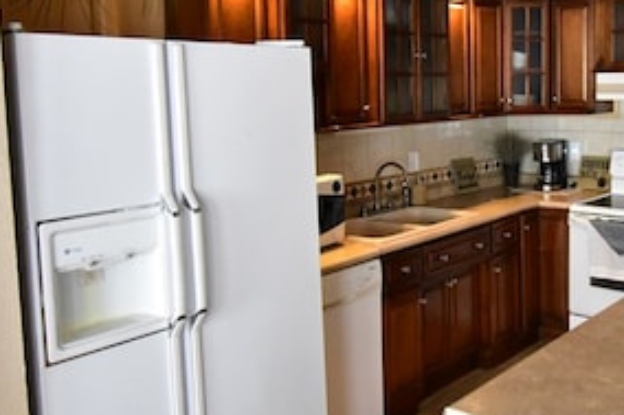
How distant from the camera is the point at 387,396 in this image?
3391 mm

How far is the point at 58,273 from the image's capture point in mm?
2058

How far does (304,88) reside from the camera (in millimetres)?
2475

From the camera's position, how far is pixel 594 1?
4.04 metres

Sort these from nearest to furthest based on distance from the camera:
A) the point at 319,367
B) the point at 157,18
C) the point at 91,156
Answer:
the point at 91,156, the point at 319,367, the point at 157,18

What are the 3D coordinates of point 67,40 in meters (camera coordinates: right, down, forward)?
(-0.61, -0.43, 1.98)

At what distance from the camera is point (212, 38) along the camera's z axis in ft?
9.96

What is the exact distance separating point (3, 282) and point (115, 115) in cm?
48

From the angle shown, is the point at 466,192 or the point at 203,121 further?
the point at 466,192

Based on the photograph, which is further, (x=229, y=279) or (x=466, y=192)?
(x=466, y=192)

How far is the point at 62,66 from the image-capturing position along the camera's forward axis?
197 centimetres

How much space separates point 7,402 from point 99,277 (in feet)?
1.23

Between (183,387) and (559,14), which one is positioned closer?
(183,387)

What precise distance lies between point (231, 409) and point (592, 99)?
9.48 ft

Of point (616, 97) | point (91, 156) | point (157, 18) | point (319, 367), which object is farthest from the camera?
point (616, 97)

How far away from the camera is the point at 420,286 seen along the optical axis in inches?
137

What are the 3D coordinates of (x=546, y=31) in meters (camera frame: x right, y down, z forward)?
(1.44, -1.09, 4.24)

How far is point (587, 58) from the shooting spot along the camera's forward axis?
4123 millimetres

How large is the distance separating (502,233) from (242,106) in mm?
2145

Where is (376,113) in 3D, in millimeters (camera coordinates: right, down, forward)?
(325, -468, 3556)

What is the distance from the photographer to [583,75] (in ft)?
13.6

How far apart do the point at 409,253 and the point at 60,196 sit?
177cm

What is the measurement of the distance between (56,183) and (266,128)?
0.66 metres
